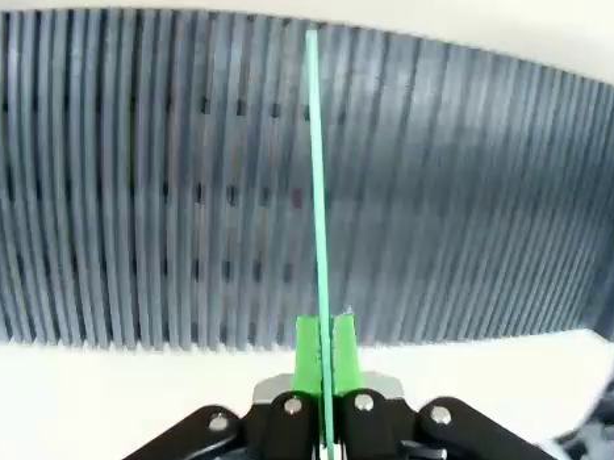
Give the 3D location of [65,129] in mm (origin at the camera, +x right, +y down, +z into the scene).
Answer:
(-109, -44, 193)

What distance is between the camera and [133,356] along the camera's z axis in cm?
27.5

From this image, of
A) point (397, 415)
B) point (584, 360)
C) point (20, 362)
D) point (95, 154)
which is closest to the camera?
point (397, 415)

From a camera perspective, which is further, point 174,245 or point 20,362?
point 20,362

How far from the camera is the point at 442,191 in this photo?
24.7 centimetres

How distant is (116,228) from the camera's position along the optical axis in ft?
0.72

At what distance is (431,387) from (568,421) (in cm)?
20.9

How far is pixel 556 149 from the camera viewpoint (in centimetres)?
24.8

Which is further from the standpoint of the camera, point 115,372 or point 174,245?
point 115,372

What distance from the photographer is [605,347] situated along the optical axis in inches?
14.86

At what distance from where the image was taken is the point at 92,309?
23.5 cm

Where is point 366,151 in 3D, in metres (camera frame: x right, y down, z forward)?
(0.029, -0.038, 0.228)

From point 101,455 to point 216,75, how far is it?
0.922 ft

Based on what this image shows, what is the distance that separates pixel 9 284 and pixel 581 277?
1.171 feet

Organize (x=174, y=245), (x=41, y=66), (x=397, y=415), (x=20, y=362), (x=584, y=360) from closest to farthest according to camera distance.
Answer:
(x=397, y=415), (x=41, y=66), (x=174, y=245), (x=20, y=362), (x=584, y=360)

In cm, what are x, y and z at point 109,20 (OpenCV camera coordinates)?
(-8.5, -8.8, 17.7)

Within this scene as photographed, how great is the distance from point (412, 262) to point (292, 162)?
0.09 metres

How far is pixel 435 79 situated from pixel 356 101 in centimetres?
4.2

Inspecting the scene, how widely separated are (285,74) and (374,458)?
165 millimetres

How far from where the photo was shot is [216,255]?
235 millimetres

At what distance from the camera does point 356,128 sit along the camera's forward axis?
22.2 centimetres

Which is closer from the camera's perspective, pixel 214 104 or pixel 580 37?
pixel 214 104

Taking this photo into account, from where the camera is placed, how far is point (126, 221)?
0.22 meters
